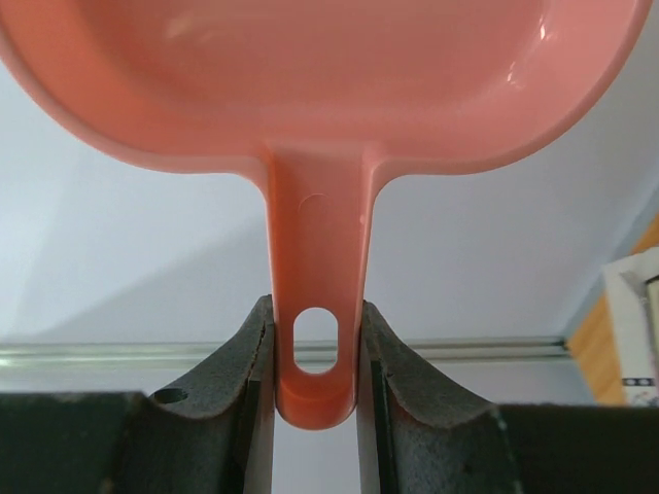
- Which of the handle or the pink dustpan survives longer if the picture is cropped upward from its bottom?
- The pink dustpan
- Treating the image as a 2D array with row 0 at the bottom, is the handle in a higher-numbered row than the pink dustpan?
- No
